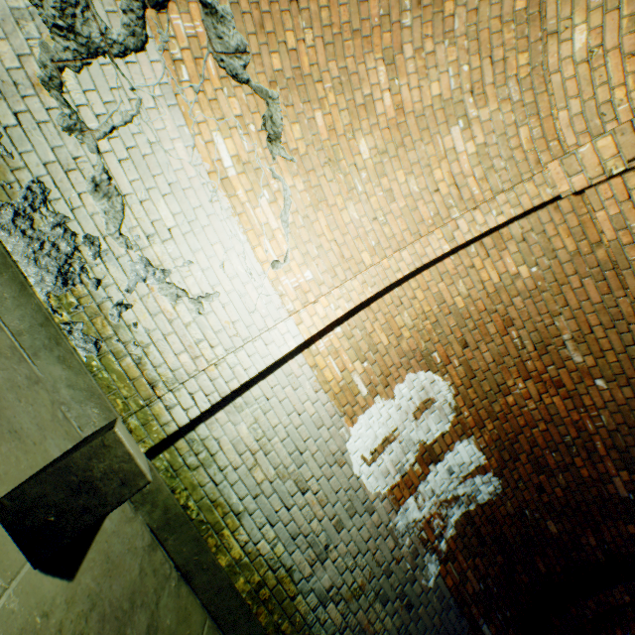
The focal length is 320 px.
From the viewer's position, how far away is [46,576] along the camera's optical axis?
1.44 meters

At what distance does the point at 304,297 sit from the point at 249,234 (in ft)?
2.72

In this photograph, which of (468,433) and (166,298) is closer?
(166,298)

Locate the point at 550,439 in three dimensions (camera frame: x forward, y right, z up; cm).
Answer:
(397, 291, -152)

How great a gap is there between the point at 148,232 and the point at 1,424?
1.59 m

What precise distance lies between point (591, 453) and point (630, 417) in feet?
2.10

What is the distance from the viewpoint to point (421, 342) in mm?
3822

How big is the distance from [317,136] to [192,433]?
124 inches

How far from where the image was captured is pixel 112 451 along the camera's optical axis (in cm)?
163

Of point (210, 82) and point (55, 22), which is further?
point (210, 82)

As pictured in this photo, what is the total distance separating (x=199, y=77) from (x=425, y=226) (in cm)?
264

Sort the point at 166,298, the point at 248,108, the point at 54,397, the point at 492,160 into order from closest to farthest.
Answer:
the point at 54,397, the point at 166,298, the point at 248,108, the point at 492,160

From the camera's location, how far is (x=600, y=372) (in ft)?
11.8

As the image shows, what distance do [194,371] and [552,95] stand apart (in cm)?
405

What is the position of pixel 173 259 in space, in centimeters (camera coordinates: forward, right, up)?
(271, -123, 49)

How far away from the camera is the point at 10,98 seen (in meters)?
2.06

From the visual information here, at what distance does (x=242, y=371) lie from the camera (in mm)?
2711

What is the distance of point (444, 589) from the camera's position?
11.8 ft

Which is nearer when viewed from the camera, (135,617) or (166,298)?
(135,617)

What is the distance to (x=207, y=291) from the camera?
113 inches

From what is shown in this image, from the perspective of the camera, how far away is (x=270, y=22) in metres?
2.90

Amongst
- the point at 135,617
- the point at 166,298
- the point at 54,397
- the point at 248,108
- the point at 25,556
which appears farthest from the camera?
the point at 248,108

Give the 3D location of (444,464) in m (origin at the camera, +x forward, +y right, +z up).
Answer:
(3.86, 1.55, -1.79)
